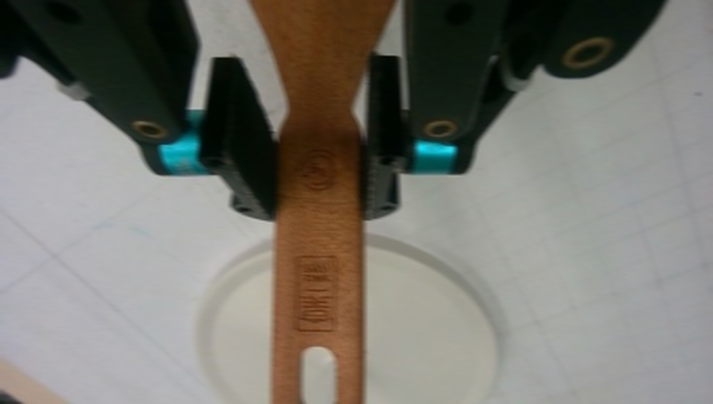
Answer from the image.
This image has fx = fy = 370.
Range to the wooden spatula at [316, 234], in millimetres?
94
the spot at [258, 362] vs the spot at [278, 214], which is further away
spot at [258, 362]
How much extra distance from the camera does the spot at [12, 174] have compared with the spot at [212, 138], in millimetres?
138
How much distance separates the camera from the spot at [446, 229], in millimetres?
206
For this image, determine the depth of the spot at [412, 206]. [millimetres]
200
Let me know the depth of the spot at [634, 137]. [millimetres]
174
